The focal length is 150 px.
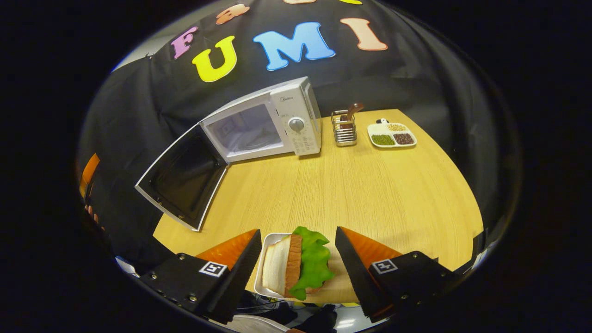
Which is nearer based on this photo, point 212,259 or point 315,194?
point 212,259

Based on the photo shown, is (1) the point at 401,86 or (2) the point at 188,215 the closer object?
(2) the point at 188,215

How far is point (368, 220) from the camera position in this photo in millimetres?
249

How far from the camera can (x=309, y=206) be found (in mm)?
321

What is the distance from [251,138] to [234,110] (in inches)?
7.77

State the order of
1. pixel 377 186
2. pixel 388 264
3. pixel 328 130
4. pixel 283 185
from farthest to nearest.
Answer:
pixel 328 130, pixel 283 185, pixel 377 186, pixel 388 264

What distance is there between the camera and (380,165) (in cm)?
34.8

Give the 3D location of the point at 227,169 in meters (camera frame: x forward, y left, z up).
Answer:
(0.567, 0.289, 0.000)

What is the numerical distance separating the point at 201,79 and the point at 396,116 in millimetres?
1060

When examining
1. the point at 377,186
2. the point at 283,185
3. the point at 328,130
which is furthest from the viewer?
the point at 328,130

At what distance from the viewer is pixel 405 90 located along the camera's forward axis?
0.496m

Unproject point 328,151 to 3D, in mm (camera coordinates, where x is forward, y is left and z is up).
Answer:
(464, -98, 64)

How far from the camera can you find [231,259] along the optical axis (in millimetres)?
83

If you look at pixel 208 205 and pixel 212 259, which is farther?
pixel 208 205

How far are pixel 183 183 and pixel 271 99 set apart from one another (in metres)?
0.366

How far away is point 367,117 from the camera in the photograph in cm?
58.0

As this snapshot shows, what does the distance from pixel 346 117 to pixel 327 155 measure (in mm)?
145

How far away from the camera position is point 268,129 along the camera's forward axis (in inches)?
21.75

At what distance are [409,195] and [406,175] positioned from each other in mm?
66

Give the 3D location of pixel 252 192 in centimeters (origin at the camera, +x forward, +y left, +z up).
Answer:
(41.4, 13.1, -7.6)

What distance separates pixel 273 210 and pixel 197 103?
0.869m

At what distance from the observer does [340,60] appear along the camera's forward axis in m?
0.485

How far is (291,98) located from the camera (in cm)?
33.2
